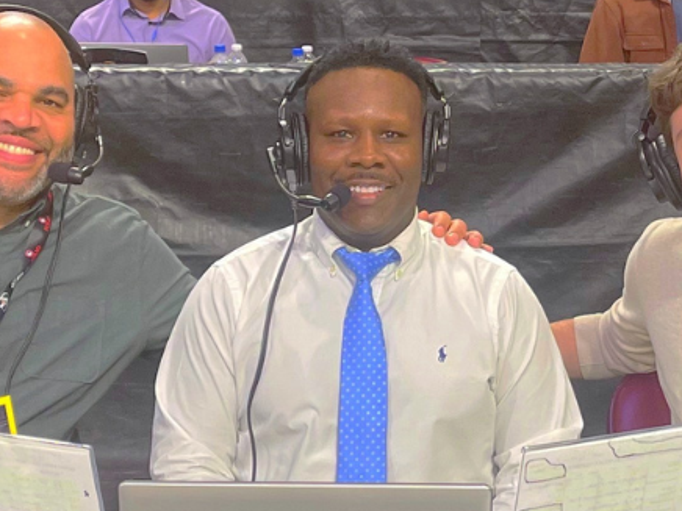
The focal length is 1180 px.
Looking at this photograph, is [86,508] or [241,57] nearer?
[86,508]

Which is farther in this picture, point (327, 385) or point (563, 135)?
point (563, 135)

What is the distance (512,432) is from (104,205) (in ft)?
3.04

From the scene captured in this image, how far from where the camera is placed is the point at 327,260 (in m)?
1.93

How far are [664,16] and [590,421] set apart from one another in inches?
89.8

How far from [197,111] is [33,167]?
2.35 ft

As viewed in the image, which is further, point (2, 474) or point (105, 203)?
point (105, 203)

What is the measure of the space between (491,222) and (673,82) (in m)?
0.92

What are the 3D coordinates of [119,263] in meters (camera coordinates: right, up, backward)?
(-0.42, -0.01, -2.21)

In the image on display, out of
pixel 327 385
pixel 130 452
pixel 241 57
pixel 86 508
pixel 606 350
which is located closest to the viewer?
pixel 86 508

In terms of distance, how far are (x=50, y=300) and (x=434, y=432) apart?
30.3 inches

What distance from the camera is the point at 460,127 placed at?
282 cm

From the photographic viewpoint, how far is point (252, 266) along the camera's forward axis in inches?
76.5

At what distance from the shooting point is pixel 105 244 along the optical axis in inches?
87.1

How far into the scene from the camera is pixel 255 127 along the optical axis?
9.16ft

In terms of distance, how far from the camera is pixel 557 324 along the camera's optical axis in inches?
93.3

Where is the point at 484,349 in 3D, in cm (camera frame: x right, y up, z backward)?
(22, -15, -186)

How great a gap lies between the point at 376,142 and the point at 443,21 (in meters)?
3.67

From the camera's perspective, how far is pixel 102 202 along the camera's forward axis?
2.29 meters

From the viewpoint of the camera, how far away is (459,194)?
2.85 metres

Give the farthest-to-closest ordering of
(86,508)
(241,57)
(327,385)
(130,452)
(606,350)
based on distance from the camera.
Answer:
(241,57) > (130,452) > (606,350) > (327,385) > (86,508)

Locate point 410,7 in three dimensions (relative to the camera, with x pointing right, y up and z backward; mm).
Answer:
(318, 1139, -5429)

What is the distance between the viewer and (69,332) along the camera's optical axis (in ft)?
7.03
